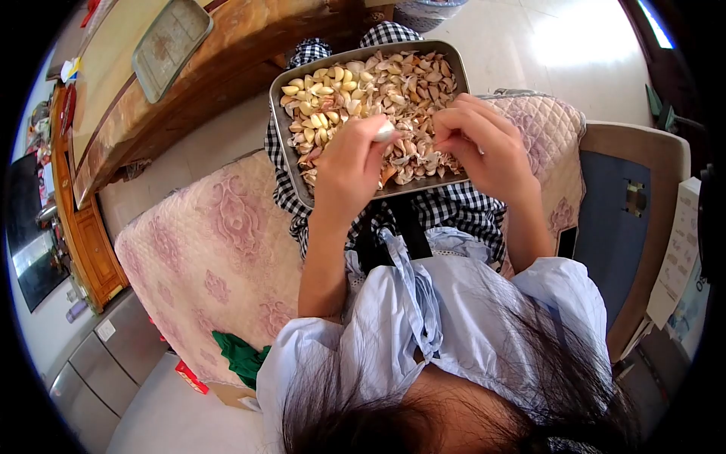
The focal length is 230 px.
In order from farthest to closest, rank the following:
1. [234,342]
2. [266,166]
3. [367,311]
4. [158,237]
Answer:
[234,342] → [158,237] → [266,166] → [367,311]

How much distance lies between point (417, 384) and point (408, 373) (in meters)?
0.013

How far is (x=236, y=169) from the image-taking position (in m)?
0.431

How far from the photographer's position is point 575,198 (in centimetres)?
39.3

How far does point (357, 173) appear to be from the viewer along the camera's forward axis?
17.7 centimetres

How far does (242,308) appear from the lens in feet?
1.840

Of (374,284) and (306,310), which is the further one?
(306,310)

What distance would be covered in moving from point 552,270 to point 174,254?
0.826 meters

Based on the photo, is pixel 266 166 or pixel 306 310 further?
pixel 266 166

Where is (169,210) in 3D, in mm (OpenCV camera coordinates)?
(-509, -36, 458)

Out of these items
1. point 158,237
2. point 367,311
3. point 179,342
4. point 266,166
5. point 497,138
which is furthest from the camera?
point 179,342

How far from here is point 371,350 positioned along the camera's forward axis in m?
0.187

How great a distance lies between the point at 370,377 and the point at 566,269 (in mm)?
230

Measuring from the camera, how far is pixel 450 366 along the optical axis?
168 millimetres

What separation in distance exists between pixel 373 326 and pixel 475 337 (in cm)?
9.7

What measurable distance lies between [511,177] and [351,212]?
145 mm

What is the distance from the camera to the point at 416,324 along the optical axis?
19.3 cm

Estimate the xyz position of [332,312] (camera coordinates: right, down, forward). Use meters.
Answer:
(-0.044, 0.131, 0.327)

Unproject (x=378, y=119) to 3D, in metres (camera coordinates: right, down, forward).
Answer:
(0.013, -0.083, 0.173)

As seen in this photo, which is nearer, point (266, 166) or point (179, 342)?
point (266, 166)

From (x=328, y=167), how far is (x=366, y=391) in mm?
185

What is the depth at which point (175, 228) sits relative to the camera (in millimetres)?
470

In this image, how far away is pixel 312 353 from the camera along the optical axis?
0.194 metres
